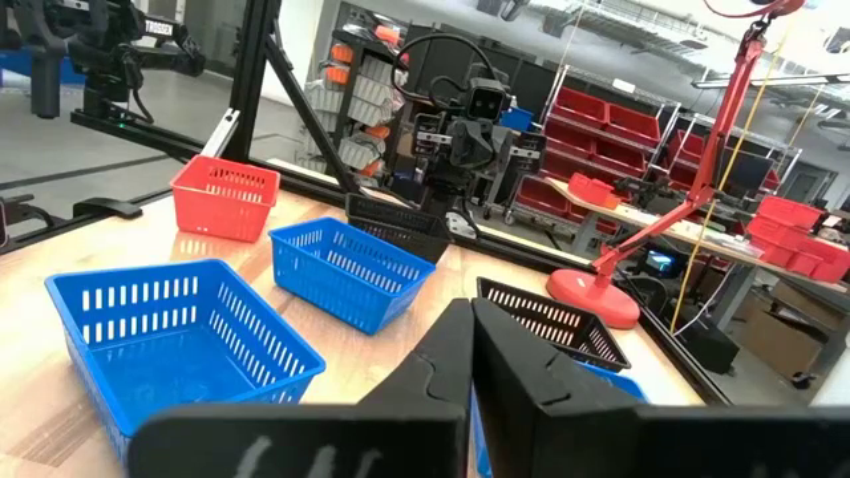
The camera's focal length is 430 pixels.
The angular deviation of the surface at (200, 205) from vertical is 11°.
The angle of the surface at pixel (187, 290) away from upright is 8°.
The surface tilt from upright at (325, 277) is 7°.
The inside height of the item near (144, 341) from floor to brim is 55 millimeters.
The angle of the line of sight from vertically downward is 71°.
